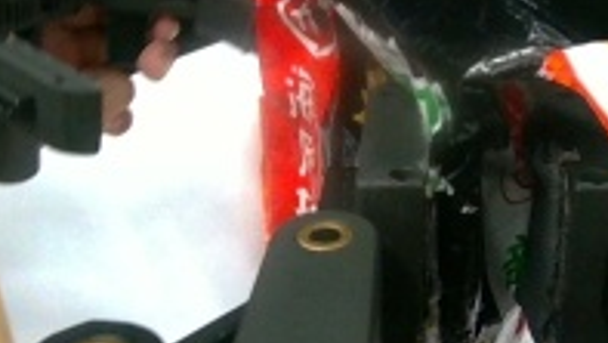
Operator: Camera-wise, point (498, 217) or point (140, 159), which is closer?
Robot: point (498, 217)
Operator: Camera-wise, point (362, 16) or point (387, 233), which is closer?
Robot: point (387, 233)
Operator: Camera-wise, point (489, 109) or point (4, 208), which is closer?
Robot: point (489, 109)
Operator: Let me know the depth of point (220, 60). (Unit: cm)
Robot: 62.5
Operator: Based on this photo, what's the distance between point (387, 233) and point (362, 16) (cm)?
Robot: 3.7
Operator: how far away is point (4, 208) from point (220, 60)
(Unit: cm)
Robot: 21.5
